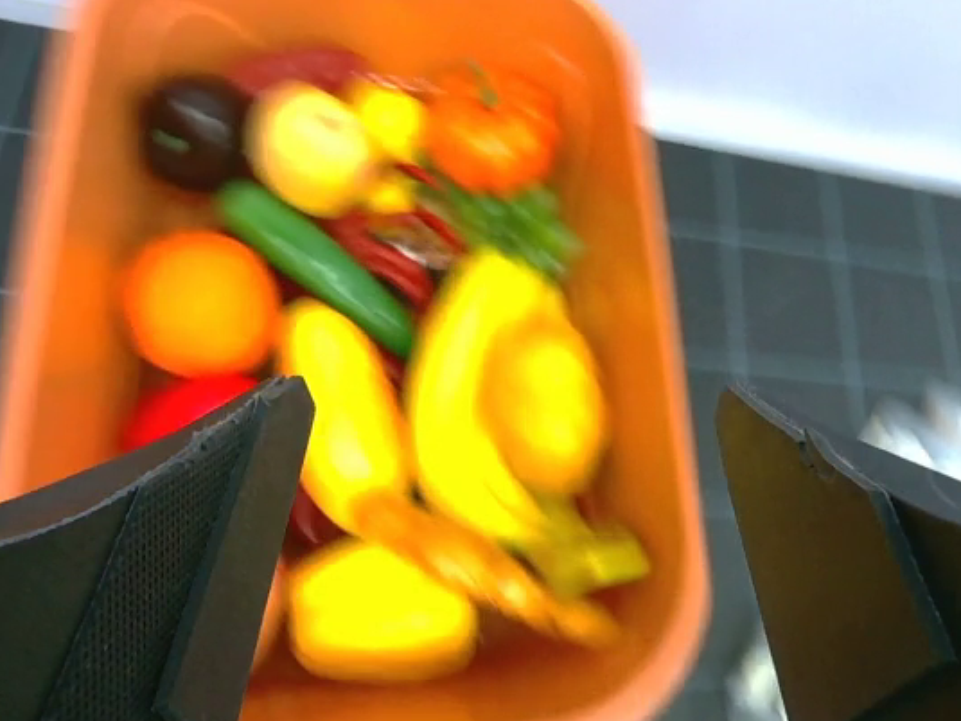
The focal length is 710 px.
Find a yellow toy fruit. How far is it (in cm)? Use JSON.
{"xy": [372, 619], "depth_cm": 32.9}
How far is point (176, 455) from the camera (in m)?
0.098
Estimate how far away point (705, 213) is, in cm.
57.4
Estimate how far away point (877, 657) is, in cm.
8.4
